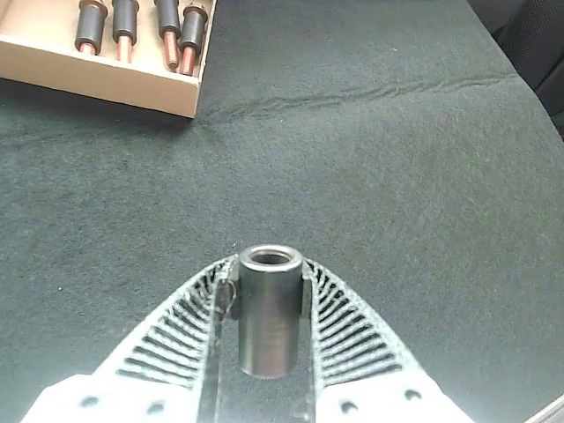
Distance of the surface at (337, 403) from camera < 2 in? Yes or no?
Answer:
No
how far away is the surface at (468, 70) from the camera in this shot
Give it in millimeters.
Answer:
Looks like 485 mm.
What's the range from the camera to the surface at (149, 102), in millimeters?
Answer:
314 mm from the camera.
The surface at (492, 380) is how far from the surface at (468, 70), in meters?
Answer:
Straight line: 0.351 m.
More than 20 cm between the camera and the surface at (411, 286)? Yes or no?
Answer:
Yes
